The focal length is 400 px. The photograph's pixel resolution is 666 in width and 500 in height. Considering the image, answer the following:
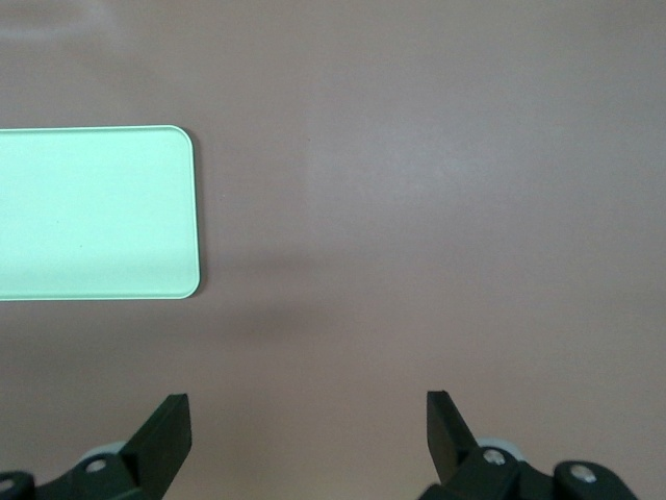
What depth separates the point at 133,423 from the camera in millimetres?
677

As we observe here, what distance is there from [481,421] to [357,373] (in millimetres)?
219

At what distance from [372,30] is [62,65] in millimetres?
468

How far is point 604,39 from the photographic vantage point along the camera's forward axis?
1.890 feet

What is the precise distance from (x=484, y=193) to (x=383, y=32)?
28.0cm

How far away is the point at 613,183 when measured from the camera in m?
0.602

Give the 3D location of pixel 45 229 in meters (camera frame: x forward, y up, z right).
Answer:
(0.630, 0.035, -0.459)

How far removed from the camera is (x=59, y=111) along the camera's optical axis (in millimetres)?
612

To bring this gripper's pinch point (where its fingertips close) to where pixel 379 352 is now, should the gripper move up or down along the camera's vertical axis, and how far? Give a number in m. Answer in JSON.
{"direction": "down", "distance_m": 0.102}

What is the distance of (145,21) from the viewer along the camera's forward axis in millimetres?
591

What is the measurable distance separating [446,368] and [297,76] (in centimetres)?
50.9

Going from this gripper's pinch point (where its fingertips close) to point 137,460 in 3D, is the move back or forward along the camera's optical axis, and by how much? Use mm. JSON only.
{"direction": "back", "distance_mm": 51}

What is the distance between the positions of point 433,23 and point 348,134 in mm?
200

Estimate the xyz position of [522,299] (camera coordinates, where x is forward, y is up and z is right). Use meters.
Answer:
(0.629, -0.075, 0.294)

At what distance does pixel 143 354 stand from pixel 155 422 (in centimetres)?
60.6

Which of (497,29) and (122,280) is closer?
(497,29)

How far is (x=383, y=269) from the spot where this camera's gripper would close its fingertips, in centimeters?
47.5

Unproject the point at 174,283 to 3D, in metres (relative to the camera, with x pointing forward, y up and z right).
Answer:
(0.637, -0.051, -0.256)

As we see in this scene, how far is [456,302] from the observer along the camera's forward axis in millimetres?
633

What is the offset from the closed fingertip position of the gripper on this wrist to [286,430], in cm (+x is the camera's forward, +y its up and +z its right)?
(50.6, -23.9, -7.1)

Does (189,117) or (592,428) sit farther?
(592,428)

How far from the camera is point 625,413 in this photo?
2.126ft

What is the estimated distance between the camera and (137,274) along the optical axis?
2.092 ft

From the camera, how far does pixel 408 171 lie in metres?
0.609
